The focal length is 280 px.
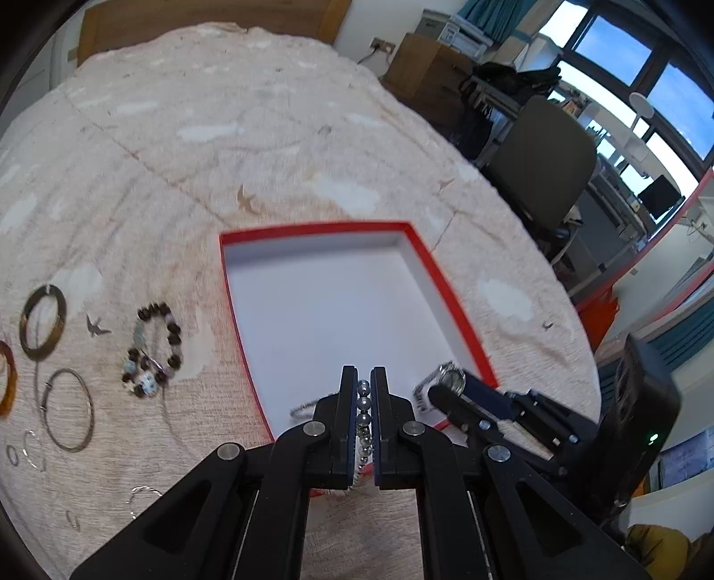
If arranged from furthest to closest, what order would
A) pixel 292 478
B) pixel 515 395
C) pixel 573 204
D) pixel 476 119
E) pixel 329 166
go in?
pixel 476 119, pixel 573 204, pixel 329 166, pixel 515 395, pixel 292 478

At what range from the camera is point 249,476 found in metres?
0.06

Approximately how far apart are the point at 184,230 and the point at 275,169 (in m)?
0.17

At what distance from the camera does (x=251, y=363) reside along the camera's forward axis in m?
0.20

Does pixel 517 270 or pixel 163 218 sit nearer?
pixel 163 218

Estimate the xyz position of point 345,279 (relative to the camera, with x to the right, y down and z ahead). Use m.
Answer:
(-0.017, -0.025, 0.272)

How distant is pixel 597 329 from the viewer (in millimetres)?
1120

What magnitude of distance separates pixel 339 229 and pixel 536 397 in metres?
0.23

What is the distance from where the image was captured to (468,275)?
0.34 metres

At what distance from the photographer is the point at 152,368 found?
15.8cm

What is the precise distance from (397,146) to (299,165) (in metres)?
0.24

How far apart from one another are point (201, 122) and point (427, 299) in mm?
474

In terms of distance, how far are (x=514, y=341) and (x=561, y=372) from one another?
0.11m

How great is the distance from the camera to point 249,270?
234 millimetres

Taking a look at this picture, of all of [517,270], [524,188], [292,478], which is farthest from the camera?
[524,188]

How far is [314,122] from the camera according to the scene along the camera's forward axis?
0.46 metres

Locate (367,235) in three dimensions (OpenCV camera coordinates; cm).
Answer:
(0.5, -7.3, 28.6)

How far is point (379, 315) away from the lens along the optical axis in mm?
267

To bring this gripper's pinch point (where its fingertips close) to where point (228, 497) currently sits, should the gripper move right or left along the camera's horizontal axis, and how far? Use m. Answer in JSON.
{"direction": "left", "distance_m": 0.031}

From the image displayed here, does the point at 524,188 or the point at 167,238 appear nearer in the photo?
the point at 167,238

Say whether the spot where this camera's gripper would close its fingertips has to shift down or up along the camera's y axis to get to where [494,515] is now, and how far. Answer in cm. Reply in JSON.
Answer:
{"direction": "down", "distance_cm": 1.8}

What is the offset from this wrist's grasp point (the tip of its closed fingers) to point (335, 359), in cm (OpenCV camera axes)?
(-2.3, 1.2, 9.7)

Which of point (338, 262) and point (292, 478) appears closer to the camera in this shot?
point (292, 478)

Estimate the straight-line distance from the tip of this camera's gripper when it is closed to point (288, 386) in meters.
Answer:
0.10

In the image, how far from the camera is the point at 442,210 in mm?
411

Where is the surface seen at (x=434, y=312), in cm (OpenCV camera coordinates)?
(7.8, 1.0, 29.2)

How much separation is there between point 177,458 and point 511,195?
119.8 cm
